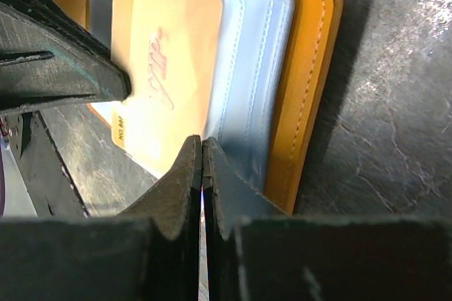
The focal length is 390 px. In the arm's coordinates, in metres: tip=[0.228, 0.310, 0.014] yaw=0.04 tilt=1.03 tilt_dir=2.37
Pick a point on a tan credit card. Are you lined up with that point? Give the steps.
Tan credit card: pixel (165, 58)
Spot straight below the gripper: (222, 139)
Offset right in the picture ≈ -0.019 m
Offset up in the picture ≈ 0.032 m
Picture right, in the arm's axes = (cos(yaw), sin(yaw)) = (cos(0.04), sin(0.04)) = (0.999, 0.040)
Picture up, in the arm's axes = (-sin(yaw), cos(yaw)) = (-0.040, 0.999)
Move = offset right × picture right + offset up × picture up = -0.019 × (0.999, 0.040) + 0.032 × (-0.040, 0.999) = (-0.020, 0.031) m
New position = tip + move = (0.228, 0.310) + (-0.020, 0.031) = (0.208, 0.341) m
Distance to move = √((-0.020)² + 0.031²) = 0.037 m
Lined up (within 0.02 m)? 0.037 ≥ 0.02, so no
